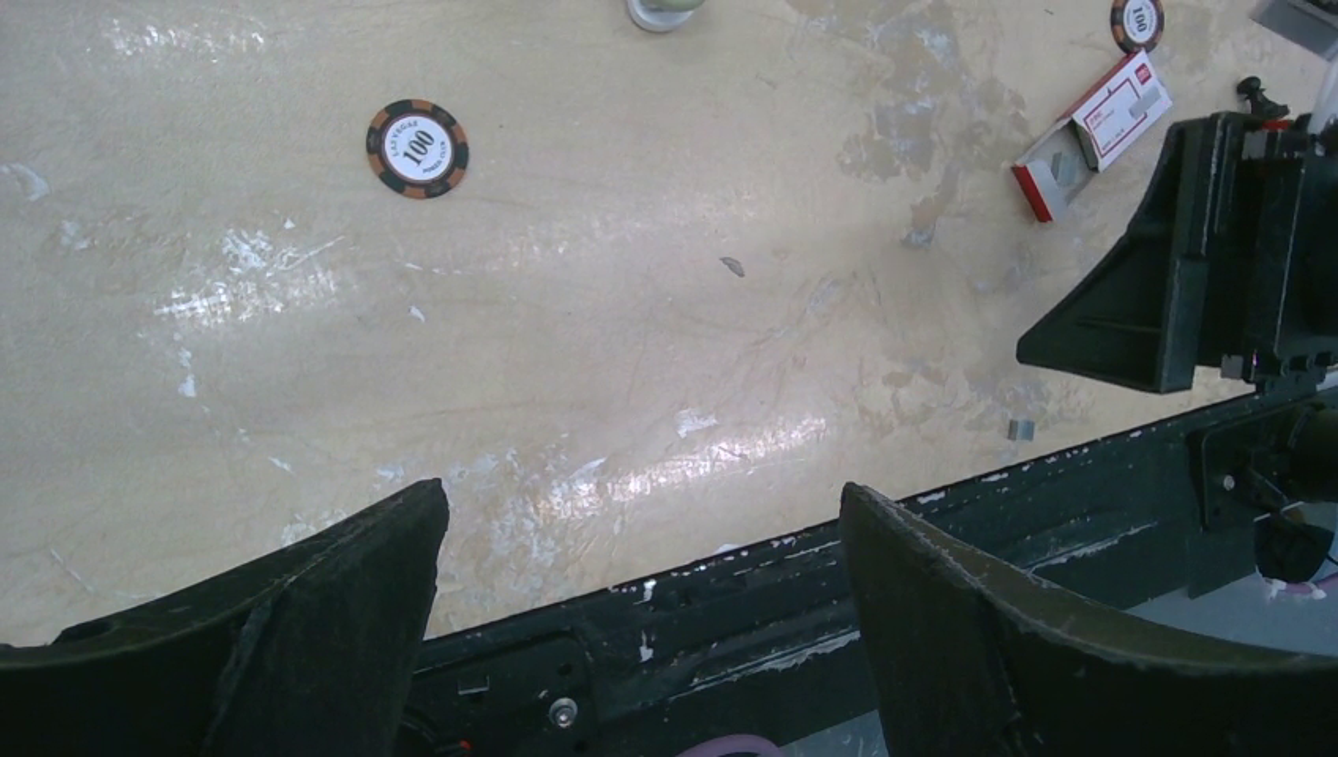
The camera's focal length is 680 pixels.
Give me the width of the poker chip near (415,134), please. No need to be exact. Use a full sentence.

The breadth of the poker chip near (415,134) is about 40 mm.

Which is nearer to us in this shot, the poker chip near (415,134) or the box near (1122,106)? Use a full sentence.

Comparing how far the poker chip near (415,134) and the box near (1122,106) are from the camera, the nearer is the poker chip.

I'm wondering how far the poker chip near (415,134) is from the box near (1122,106). No need to be exact. Use a full sentence.

The actual distance between the box near (1122,106) and the poker chip near (415,134) is close to 385 mm.

